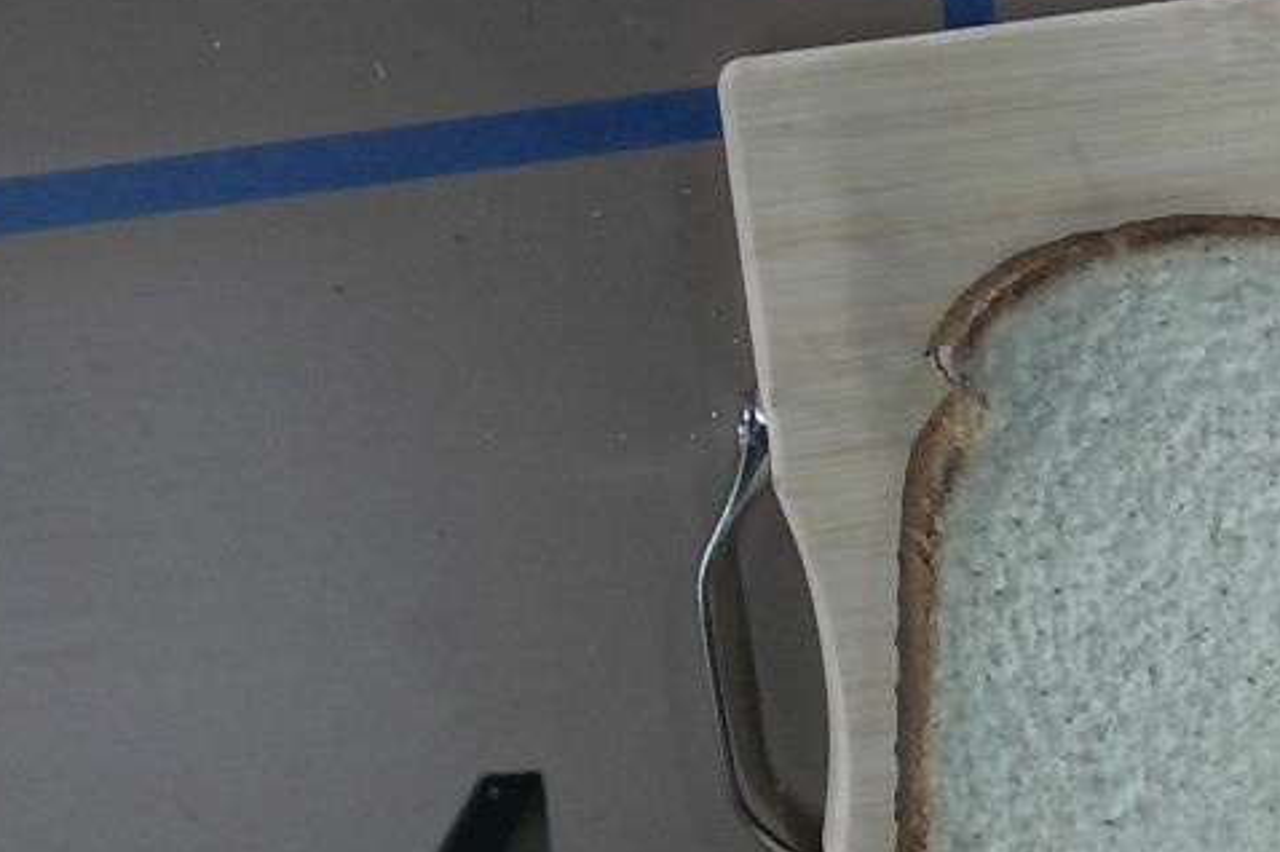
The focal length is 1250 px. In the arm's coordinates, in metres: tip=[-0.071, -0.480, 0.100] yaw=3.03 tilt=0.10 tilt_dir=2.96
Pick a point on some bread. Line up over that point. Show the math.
Bread: pixel (1184, 491)
Where the gripper would land: (848, 601)
Offset right in the picture ≈ 0.061 m
Offset up in the picture ≈ 0.022 m
Picture right, in the arm's axes = (cos(yaw), sin(yaw)) = (cos(3.03), sin(3.03)) = (-0.994, 0.111)
Picture up, in the arm's axes = (-sin(yaw), cos(yaw)) = (-0.111, -0.994)
Move = offset right * picture right + offset up * picture up = 0.061 * (-0.994, 0.111) + 0.022 * (-0.111, -0.994) = (-0.063, -0.015) m
New position = tip + move = (-0.071, -0.480) + (-0.063, -0.015) = (-0.134, -0.495) m
Distance to move = sqrt((-0.063)^2 + (-0.015)^2) = 0.065 m
Lined up before the move (within 0.02 m)? 0.065 >= 0.02, so no
